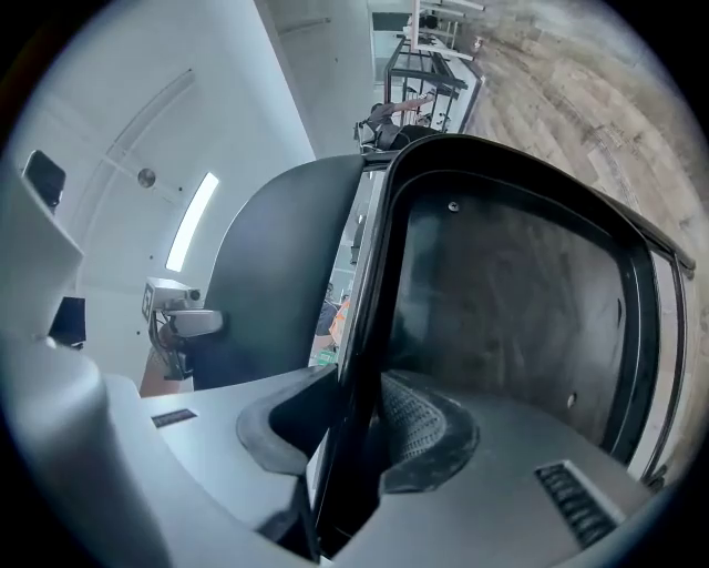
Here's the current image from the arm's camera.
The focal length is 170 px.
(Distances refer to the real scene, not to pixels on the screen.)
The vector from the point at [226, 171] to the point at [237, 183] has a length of 0.32 metres.
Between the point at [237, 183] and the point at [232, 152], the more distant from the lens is the point at [237, 183].
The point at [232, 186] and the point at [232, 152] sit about 0.61 metres from each other.
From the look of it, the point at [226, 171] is 2.09 metres from the camera.
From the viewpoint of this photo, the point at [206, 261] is 2.34 metres away.
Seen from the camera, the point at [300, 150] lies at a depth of 2.30 metres.
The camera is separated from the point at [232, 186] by 2.33 metres.
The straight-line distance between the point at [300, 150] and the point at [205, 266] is 2.61 metres.
